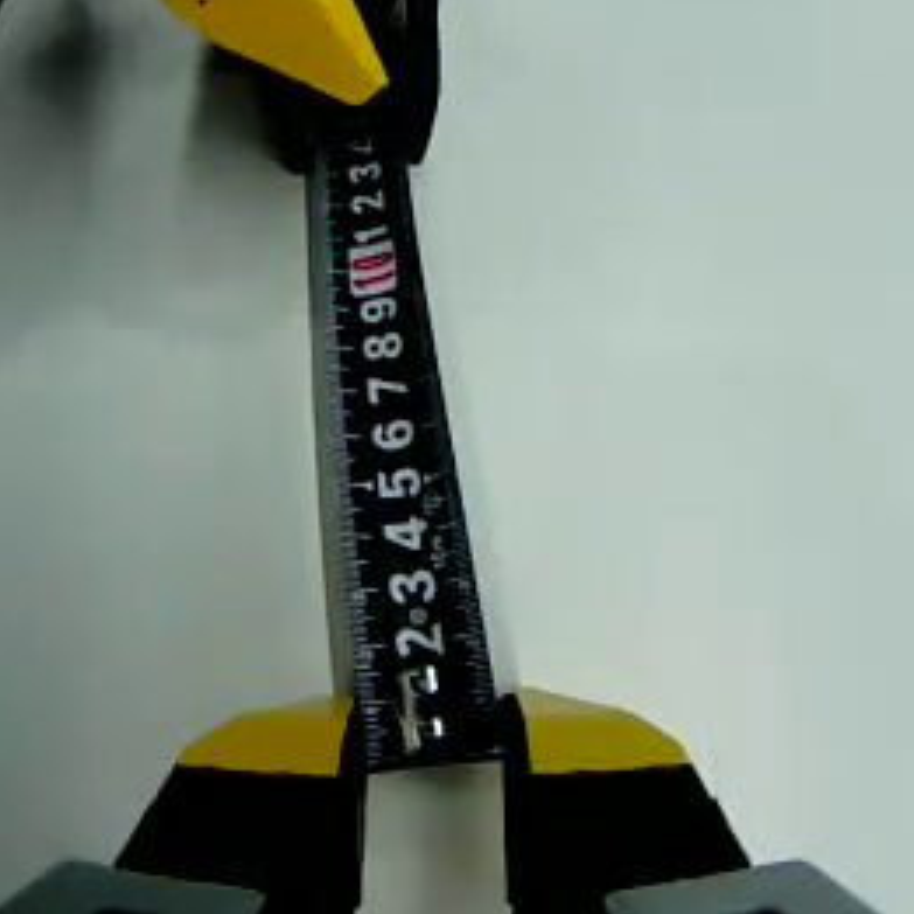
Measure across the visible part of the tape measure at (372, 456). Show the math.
Actual size ≈ 2.3 cm
Edge pixels: (324, 465), (448, 444)
Size in the image = √((448 - 324)² + (465 - 444)²) = 126 px
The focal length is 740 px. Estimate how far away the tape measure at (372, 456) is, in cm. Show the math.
Depth = focal length × actual size / size in the image = 740 × 2.3 / 126 = 13.5 cm
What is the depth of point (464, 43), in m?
0.213
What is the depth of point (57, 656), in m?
0.128
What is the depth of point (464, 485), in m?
0.145
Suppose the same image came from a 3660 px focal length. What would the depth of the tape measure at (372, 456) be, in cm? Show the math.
Depth = focal length × actual size / size in the image = 3660 × 2.3 / 126 = 66.8 cm
